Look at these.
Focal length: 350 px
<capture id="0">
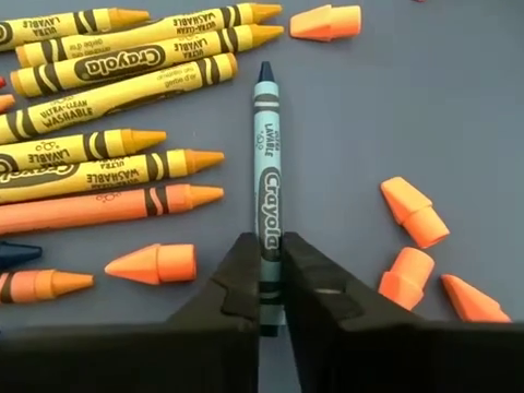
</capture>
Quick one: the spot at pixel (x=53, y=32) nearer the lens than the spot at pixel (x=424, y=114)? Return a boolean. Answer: True
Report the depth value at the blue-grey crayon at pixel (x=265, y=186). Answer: I'd say 112 millimetres.
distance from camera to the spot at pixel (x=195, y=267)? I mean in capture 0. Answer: 99 millimetres, roughly.
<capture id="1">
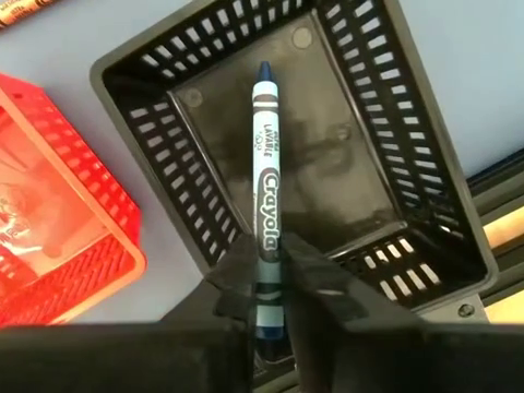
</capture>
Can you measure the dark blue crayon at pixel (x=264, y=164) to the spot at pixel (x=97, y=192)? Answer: It's about 84 millimetres.
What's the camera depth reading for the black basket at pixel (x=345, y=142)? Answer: The depth is 192 millimetres.
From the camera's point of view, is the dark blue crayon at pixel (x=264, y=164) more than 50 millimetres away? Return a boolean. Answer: True
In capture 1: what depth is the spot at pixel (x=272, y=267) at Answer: 101 millimetres.
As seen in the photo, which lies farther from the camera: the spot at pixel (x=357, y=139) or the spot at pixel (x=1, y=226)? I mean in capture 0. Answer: I think the spot at pixel (x=357, y=139).
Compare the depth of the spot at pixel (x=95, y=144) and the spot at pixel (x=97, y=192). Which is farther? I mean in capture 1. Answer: The spot at pixel (x=95, y=144), it's more distant.
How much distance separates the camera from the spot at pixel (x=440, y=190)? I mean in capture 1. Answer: Looks like 157 millimetres.
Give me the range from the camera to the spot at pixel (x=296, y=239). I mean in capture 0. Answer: Depth: 100 millimetres.
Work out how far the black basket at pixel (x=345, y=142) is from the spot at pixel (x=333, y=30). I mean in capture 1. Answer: About 56 millimetres apart.
